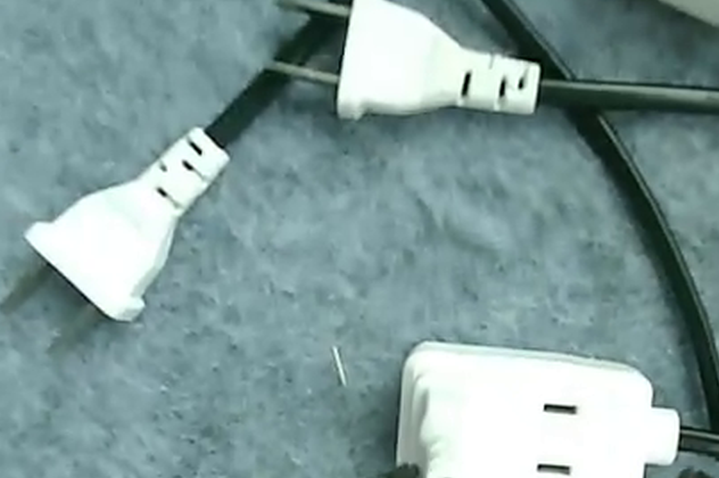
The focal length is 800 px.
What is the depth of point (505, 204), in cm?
16.9
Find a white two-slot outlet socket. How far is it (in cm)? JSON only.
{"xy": [530, 430], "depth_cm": 15.6}
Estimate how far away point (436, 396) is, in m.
0.153
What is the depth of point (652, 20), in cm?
16.6
